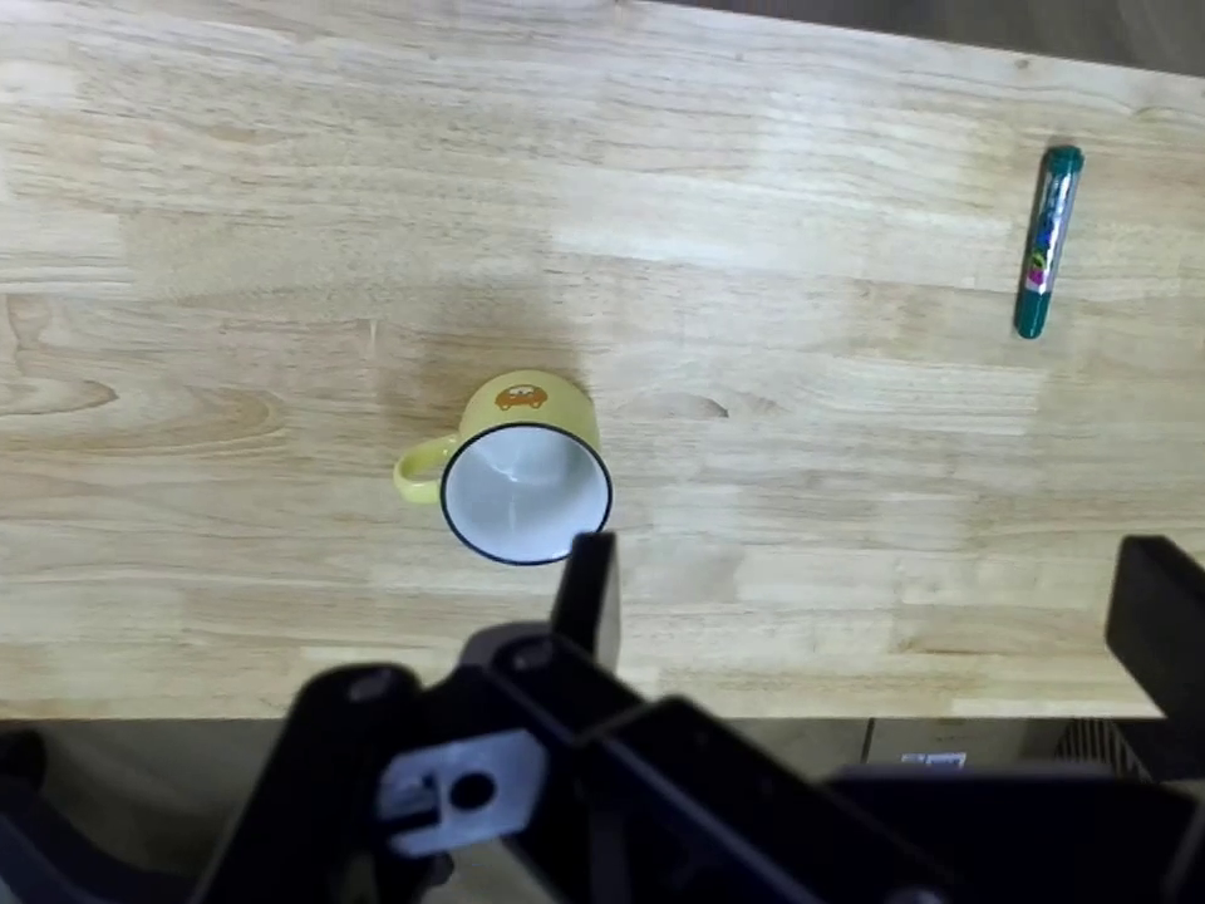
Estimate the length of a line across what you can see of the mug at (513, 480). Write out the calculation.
Physical size ≈ 10.7 cm
Endpoints: (455, 532), (594, 411)
Apparent size = sqrt((594 - 455)^2 + (532 - 411)^2) = 184 px
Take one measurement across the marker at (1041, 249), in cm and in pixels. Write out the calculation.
Physical size ≈ 11.9 cm
Endpoints: (1021, 336), (1066, 145)
Apparent size = sqrt((1066 - 1021)^2 + (336 - 145)^2) = 196 px
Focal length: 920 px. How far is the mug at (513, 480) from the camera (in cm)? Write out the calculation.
Distance from the camera = focal length * physical size / apparent size = 920 * 10.7 / 184 = 53.5 cm
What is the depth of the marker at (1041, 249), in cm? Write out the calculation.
Distance from the camera = focal length * physical size / apparent size = 920 * 11.9 / 196 = 55.9 cm
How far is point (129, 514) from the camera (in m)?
0.59
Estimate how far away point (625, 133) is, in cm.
51.4
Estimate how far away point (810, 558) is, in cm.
68.4
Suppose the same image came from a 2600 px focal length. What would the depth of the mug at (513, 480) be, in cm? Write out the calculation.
Distance from the camera = focal length * physical size / apparent size = 2600 * 10.7 / 184 = 151.2 cm
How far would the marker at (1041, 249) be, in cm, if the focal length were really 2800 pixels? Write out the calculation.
Distance from the camera = focal length * physical size / apparent size = 2800 * 11.9 / 196 = 170.0 cm
